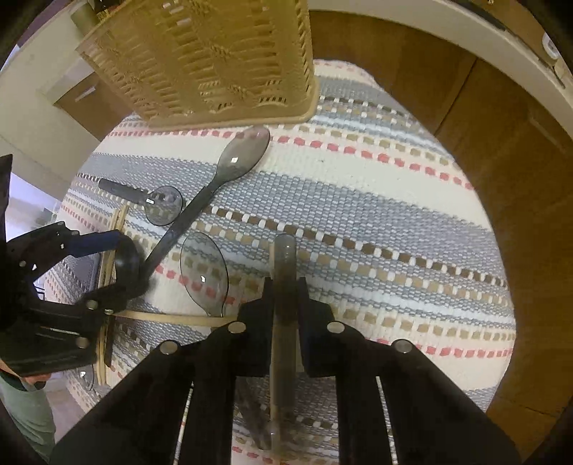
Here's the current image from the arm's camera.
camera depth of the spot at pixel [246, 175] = 161 millimeters
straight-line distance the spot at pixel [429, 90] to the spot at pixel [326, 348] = 349 millimeters
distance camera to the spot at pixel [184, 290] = 146 millimeters
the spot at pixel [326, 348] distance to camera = 72 millimeters
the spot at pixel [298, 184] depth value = 152 millimeters
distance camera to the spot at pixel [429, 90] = 218 millimeters
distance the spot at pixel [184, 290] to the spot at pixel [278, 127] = 147 millimeters
